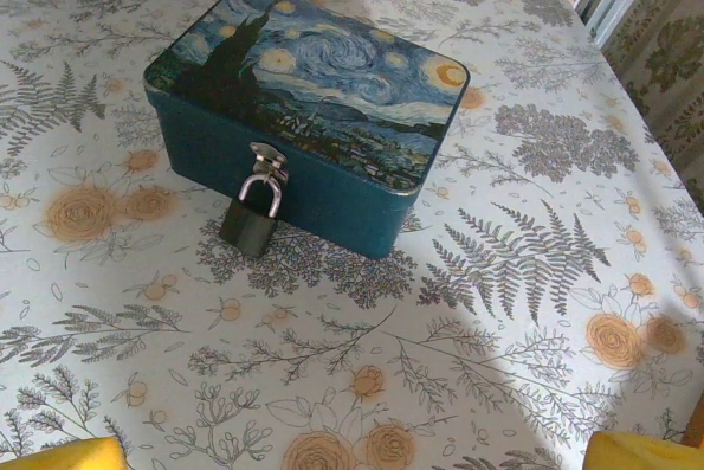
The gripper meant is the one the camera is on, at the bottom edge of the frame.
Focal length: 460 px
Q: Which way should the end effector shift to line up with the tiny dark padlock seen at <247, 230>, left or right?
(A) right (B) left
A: B
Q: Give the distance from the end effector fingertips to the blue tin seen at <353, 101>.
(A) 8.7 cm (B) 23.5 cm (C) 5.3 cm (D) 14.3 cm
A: B
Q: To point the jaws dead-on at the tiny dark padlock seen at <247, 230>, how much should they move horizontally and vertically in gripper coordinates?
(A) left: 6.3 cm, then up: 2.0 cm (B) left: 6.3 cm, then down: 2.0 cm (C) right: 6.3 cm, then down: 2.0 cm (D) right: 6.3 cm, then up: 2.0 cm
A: B
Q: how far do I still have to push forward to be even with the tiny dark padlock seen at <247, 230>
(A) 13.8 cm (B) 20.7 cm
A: B
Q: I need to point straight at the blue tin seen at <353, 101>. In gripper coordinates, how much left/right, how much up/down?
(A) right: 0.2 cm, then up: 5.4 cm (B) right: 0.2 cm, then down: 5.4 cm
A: A
